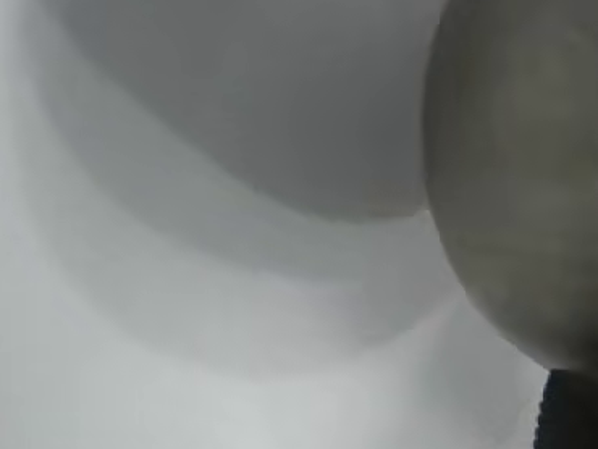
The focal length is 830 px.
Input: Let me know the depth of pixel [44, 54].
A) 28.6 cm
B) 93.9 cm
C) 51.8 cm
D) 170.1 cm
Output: A)
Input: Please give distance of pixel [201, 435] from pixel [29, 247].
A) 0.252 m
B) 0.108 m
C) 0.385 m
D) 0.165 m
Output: B)
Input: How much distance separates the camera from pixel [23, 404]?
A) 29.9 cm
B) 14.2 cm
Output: A)
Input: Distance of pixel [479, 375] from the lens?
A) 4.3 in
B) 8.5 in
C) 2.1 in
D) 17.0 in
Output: D)
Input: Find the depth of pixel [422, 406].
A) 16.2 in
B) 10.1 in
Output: A)
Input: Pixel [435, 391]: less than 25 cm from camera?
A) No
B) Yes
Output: A)
